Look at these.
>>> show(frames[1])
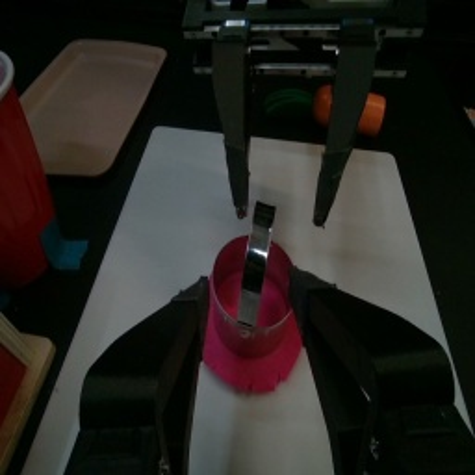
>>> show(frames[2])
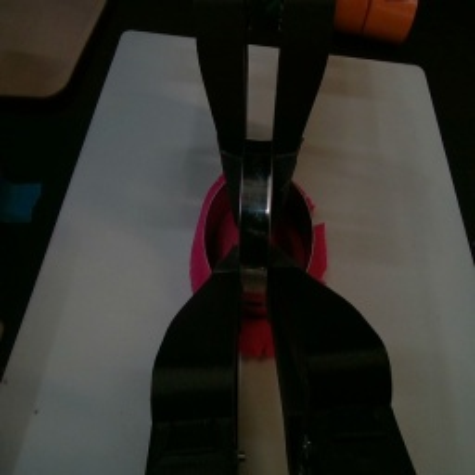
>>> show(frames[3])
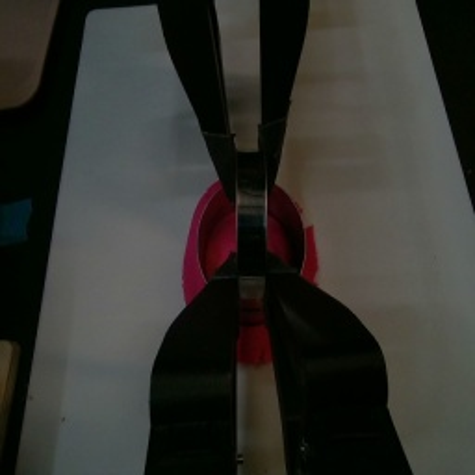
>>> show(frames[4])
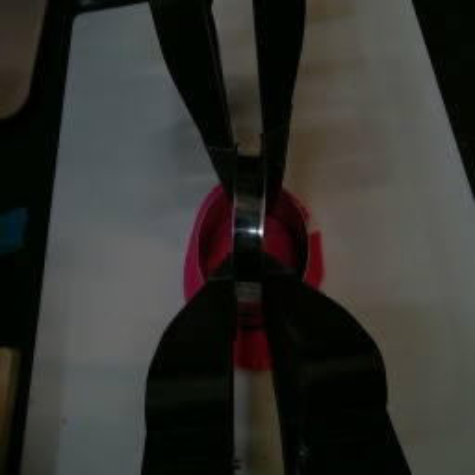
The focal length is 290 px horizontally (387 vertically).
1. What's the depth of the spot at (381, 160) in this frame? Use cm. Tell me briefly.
17.2 centimeters from the camera.
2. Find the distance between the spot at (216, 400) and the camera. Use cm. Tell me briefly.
Close to 7.0 centimeters.
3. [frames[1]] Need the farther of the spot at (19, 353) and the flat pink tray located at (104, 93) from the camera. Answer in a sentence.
The flat pink tray located at (104, 93) sits farther back.
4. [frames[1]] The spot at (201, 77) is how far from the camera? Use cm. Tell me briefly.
39.4 centimeters, roughly.
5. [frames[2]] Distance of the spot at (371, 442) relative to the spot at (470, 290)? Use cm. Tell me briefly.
Roughly 13.5 centimeters in a straight line.
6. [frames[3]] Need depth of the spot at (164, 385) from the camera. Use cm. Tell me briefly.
7.1 centimeters, roughly.
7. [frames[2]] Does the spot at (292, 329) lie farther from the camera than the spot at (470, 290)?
nope
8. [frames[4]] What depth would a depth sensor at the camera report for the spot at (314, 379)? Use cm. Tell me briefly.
About 7.1 centimeters.
